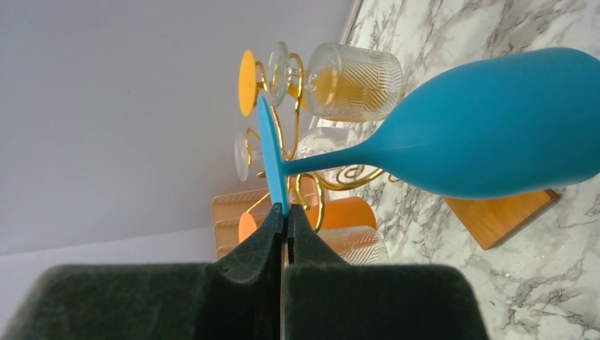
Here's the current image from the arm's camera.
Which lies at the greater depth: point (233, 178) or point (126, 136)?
point (233, 178)
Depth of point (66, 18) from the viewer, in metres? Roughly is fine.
The camera is 0.55m from point (66, 18).
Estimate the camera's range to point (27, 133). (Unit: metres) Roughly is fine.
The camera is 0.67m from point (27, 133).
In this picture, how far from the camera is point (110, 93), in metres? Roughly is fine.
0.67m from the camera.
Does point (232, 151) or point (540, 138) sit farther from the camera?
Point (232, 151) is more distant.
